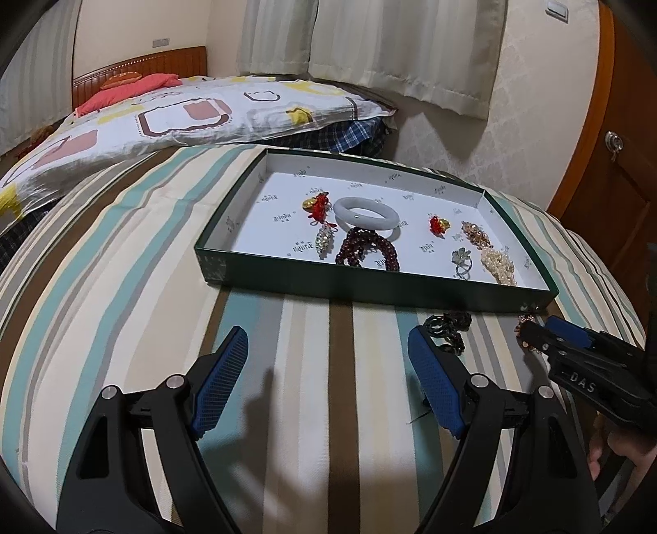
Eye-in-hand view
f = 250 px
Estimate the true distance between the surface at (414, 97) and the surface at (527, 205). Reply in plain English.
Roughly 615 mm.
Tell me whether the shallow green box at (370, 288) is closer to the camera than the surface at (337, 89). Yes or no?
yes
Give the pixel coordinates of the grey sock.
The camera can't see the grey sock from here.
Find the patterned quilt. Give the pixel, then the depth in mm.
(164, 119), 467 mm
